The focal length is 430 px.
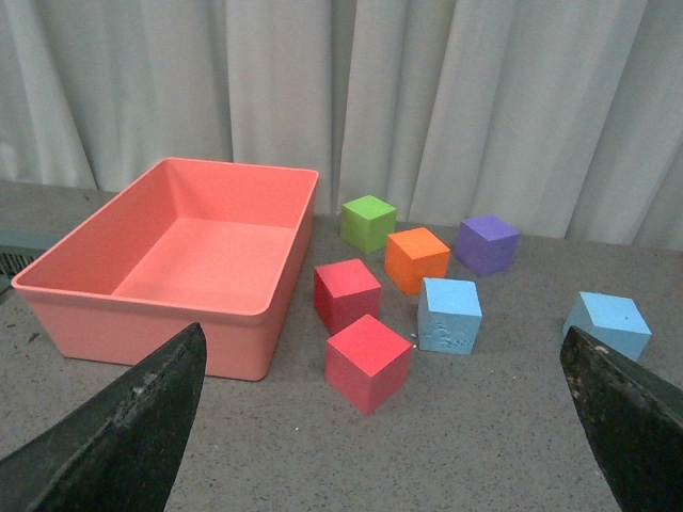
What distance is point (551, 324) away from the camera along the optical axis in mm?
529

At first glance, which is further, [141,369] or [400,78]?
[400,78]

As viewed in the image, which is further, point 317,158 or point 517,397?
point 317,158

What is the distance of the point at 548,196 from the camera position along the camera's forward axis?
66.9cm

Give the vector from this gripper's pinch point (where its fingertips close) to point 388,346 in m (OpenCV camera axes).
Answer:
(0.035, 0.061, 0.304)

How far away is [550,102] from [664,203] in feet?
0.89

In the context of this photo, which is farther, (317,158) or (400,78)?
(317,158)

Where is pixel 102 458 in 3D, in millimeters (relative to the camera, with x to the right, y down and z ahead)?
(-36, 30, 64)

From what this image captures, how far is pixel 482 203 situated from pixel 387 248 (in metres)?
0.23

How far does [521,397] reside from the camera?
0.43 metres

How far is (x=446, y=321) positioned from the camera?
0.45 m

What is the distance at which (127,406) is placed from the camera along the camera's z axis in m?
0.07

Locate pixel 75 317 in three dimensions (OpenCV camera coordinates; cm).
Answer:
(-24.8, 5.1, 39.4)

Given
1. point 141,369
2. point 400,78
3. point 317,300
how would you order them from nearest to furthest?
point 141,369 < point 317,300 < point 400,78

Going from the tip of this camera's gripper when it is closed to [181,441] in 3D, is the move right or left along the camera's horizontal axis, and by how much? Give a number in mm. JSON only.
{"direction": "left", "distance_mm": 44}

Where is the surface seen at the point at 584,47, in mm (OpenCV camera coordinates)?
(315, -278, 545)

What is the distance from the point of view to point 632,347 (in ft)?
1.47

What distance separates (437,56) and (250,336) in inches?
18.57

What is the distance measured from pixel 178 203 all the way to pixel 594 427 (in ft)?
2.24

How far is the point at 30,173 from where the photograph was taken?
2.608 ft

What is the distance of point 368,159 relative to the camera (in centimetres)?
67.2

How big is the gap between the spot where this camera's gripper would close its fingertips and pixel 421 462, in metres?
0.32

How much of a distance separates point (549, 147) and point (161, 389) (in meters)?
0.67

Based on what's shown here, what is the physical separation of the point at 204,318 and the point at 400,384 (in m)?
0.20

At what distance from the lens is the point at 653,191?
0.65 m

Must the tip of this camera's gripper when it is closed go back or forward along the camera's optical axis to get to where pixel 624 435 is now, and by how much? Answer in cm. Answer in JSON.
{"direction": "back", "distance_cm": 2.2}

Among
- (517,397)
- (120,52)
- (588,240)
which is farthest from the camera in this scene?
(588,240)
